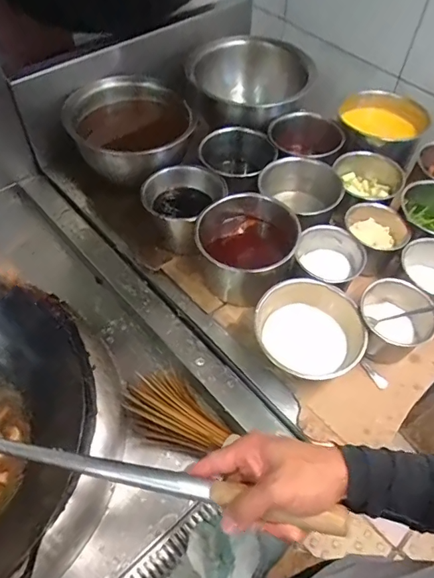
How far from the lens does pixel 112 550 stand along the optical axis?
0.652 m

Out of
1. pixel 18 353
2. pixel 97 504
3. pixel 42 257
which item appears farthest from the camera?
pixel 42 257

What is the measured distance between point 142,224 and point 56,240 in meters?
0.234

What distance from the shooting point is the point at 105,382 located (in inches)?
27.66

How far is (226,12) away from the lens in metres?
1.232

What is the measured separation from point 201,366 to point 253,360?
9.0 cm

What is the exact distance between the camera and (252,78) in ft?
3.545

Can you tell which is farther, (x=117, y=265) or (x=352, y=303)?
(x=117, y=265)

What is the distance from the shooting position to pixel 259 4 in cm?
134.6

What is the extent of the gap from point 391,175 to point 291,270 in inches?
13.31

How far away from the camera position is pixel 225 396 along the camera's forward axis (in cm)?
73.0

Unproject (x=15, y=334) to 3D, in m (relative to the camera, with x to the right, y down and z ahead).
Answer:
(-0.316, 0.071, 0.689)

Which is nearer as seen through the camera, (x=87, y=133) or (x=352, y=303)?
(x=352, y=303)

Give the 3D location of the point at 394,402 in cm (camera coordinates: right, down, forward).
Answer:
(27.8, 17.7, 68.9)

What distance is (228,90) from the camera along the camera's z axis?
1.103 m

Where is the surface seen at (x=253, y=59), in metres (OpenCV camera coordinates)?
(0.087, -0.553, 1.059)

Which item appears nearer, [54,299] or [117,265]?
[54,299]

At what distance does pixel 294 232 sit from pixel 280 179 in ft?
0.533

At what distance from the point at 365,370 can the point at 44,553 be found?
1.736ft

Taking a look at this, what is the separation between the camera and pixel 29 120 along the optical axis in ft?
3.060

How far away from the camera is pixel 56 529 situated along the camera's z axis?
58.6 cm

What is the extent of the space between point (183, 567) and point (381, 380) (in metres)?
0.398

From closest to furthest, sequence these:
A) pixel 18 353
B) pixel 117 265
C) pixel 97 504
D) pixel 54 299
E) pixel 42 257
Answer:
pixel 97 504 < pixel 18 353 < pixel 54 299 < pixel 117 265 < pixel 42 257
